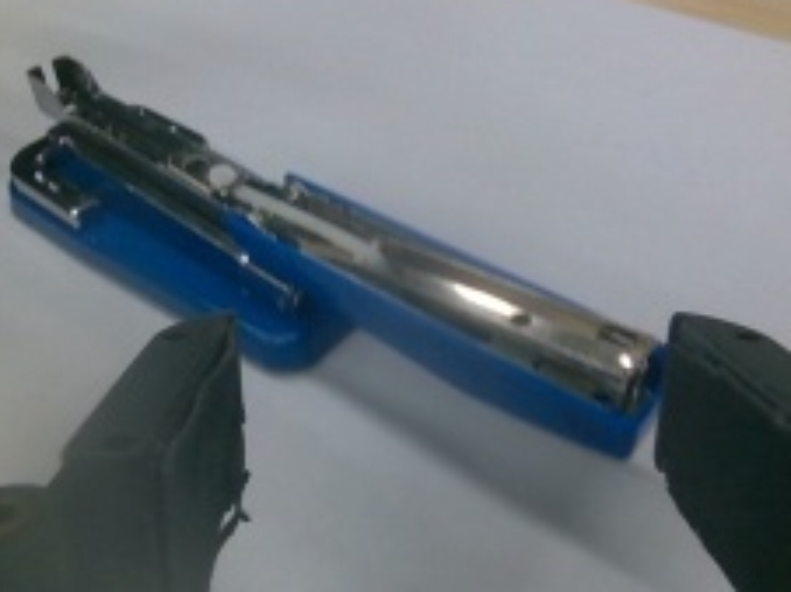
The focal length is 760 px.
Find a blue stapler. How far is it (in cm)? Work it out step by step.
Pixel: (229, 239)
Endpoints: (280, 365), (357, 204)
Span in pixels = √((357 − 280)² + (365 − 204)²) = 178 px
Actual span ≈ 4.5 cm
Distance from the camera = focal length × actual span / span in pixels = 760 × 4.5 / 178 = 19.2 cm
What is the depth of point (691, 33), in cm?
32.2
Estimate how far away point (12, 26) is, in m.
0.36
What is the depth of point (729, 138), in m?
0.26
